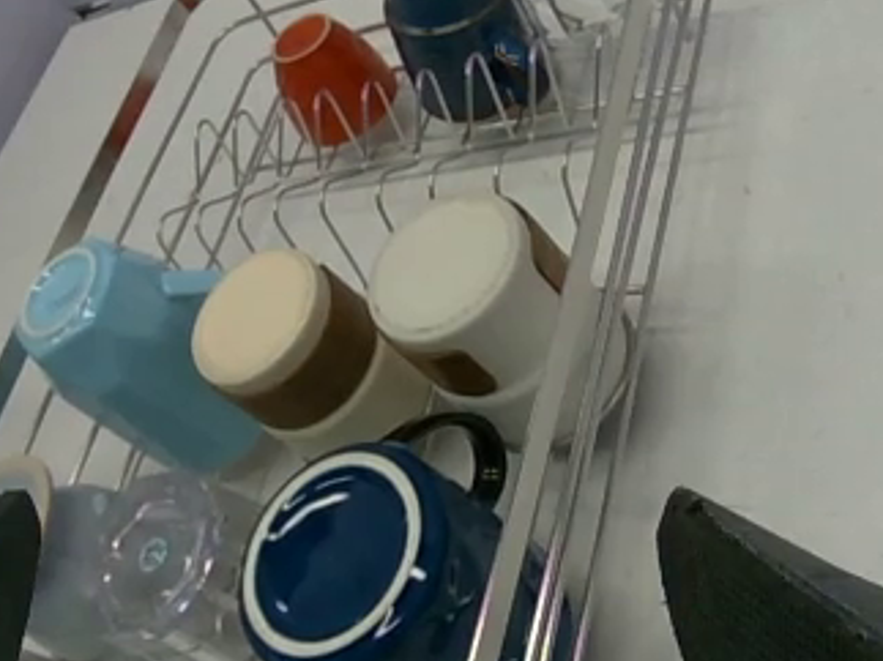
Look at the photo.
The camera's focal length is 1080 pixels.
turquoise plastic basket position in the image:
Not in this picture.
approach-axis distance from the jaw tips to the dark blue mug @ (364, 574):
7cm.
